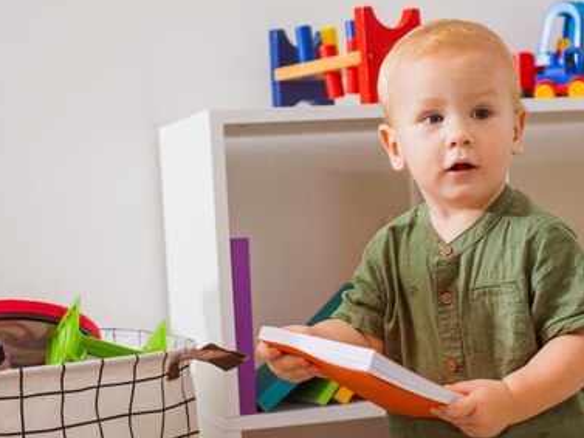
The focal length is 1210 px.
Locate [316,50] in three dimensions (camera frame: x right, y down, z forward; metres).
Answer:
(0.04, -0.25, 1.81)

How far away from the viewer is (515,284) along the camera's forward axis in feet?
3.76

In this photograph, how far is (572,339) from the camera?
1108mm

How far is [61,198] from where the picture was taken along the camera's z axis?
1.79m

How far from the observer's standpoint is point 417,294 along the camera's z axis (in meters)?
1.22

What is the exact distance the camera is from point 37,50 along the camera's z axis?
1775mm

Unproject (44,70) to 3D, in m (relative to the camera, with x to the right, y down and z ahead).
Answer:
(-0.36, -0.22, 1.78)

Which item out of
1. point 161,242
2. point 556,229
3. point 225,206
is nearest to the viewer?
point 556,229

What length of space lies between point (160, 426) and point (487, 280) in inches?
14.3

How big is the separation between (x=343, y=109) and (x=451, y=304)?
49cm

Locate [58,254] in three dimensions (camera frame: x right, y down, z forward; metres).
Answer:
(-0.35, 0.05, 1.79)

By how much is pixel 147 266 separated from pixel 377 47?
1.62 feet

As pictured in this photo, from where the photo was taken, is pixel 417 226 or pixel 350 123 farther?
pixel 350 123

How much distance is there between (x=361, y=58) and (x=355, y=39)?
0.04 metres

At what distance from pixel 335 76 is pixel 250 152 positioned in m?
0.23

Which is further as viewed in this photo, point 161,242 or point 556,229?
point 161,242

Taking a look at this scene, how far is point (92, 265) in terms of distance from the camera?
5.92ft

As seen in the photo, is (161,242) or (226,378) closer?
(226,378)

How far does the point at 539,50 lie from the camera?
6.36 ft

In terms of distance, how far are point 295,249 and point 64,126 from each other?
16.0 inches

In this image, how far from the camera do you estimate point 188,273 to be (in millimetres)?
1706

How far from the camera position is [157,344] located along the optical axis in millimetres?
1394

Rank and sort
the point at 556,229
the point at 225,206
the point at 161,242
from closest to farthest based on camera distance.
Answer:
the point at 556,229 < the point at 225,206 < the point at 161,242
